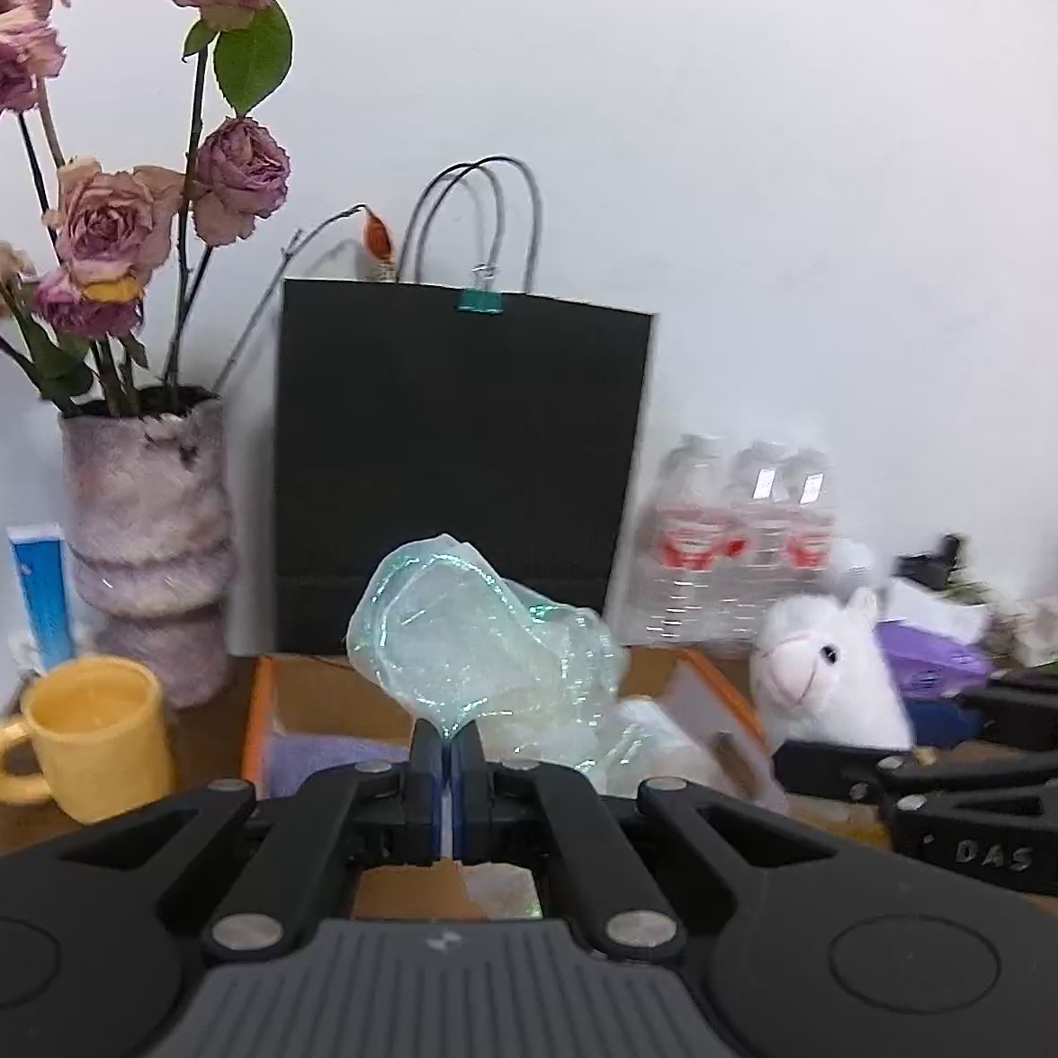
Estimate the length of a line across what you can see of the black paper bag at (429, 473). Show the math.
Real size ≈ 25.0 cm
Opposite edges: (272, 466), (630, 484)
Size in the image = √((630 - 272)² + (484 - 466)²) = 358 px
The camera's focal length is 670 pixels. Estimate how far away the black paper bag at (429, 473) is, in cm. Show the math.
Depth = focal length · real size / size in the image = 670 · 25.0 / 358 = 46.8 cm
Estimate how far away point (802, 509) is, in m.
0.599
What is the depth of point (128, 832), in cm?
7.7
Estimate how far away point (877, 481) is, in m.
0.650
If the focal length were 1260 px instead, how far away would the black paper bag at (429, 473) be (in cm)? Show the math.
Depth = focal length · real size / size in the image = 1260 · 25.0 / 358 = 88.0 cm
